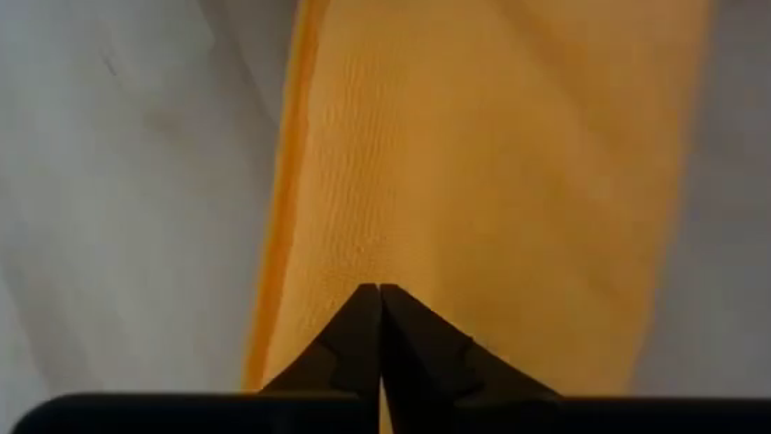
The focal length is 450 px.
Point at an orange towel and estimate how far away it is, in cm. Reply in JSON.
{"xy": [489, 88], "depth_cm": 14.3}
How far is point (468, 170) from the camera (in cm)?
14.6
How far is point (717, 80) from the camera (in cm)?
12.7
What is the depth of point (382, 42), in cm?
14.8
